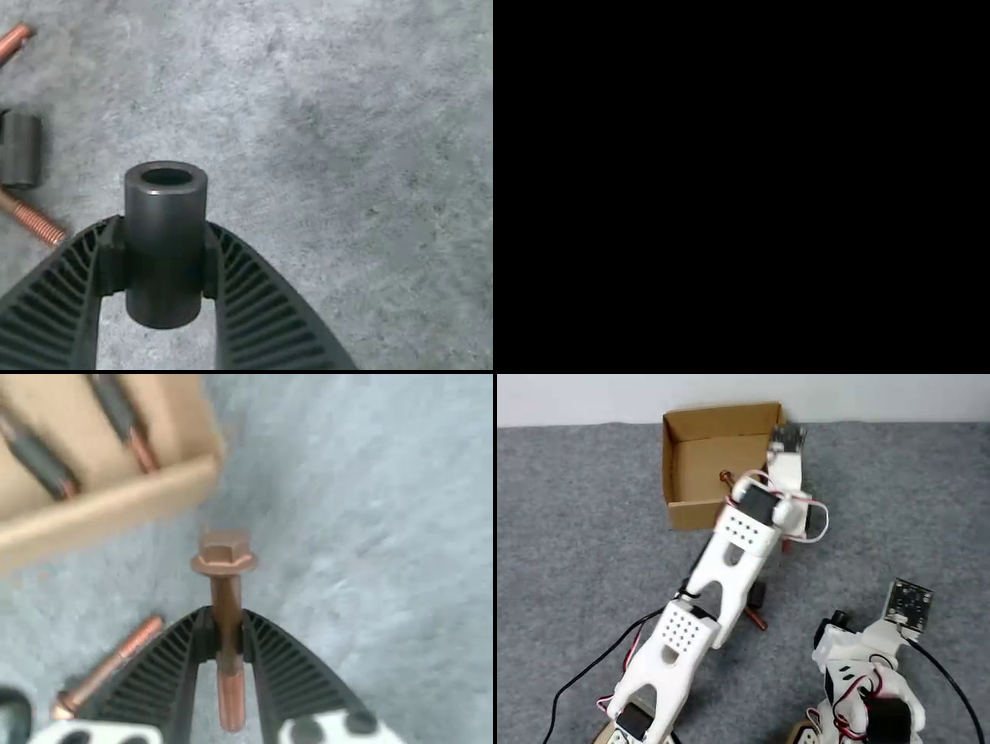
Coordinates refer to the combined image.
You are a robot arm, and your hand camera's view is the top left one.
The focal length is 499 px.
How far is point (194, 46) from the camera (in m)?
0.239
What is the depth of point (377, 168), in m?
0.205
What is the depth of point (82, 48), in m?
0.255
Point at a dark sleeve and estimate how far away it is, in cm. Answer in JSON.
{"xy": [164, 213], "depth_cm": 11.1}
